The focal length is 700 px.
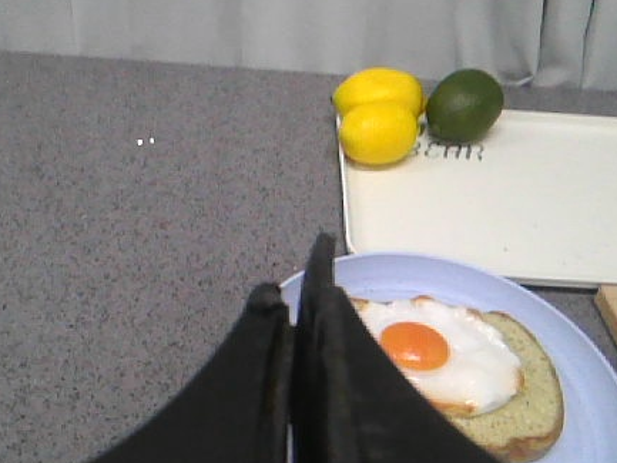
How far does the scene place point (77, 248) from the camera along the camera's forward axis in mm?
519

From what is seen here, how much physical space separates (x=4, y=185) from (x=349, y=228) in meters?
0.284

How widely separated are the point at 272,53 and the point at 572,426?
1.706ft

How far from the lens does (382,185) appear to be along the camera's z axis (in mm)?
609

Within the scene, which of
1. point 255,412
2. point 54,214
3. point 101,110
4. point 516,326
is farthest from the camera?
point 101,110

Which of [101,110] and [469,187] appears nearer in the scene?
[469,187]

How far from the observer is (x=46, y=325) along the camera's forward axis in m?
0.459

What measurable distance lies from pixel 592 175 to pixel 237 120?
1.120ft

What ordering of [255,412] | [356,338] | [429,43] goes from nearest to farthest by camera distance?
[255,412]
[356,338]
[429,43]

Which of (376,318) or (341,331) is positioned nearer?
(341,331)

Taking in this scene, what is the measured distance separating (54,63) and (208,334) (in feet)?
1.460

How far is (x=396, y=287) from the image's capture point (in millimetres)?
491

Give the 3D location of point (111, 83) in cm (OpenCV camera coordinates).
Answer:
(-20.9, -15.7, 73.3)

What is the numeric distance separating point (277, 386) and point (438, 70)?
764 mm

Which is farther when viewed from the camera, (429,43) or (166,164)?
(429,43)

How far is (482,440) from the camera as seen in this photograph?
0.387 metres

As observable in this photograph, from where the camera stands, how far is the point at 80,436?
1.304ft

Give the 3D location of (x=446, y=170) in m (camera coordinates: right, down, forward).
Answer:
(0.126, -0.056, 0.637)

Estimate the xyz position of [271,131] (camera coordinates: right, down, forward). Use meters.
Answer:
(-0.036, -0.097, 0.676)

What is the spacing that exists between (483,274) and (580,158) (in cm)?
25.7

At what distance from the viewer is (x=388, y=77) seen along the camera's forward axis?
65.5 cm

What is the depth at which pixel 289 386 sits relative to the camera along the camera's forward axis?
0.337 feet

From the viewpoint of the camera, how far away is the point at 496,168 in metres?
0.646
